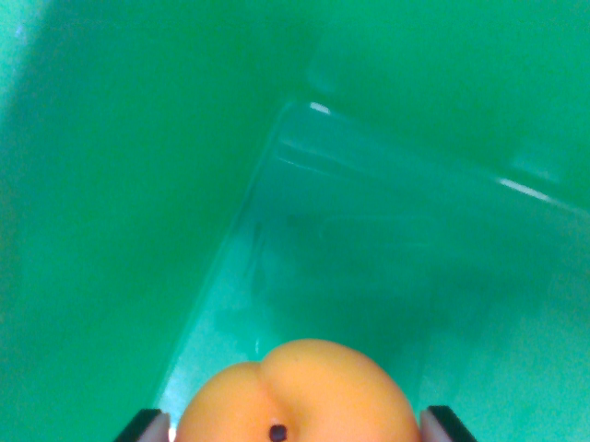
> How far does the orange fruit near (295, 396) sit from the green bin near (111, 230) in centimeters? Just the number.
6.2
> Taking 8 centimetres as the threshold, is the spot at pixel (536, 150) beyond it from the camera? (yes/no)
yes
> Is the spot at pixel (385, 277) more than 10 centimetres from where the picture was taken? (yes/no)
yes
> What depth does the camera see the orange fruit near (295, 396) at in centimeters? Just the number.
13.5
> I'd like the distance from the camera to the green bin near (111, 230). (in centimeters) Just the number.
14.3
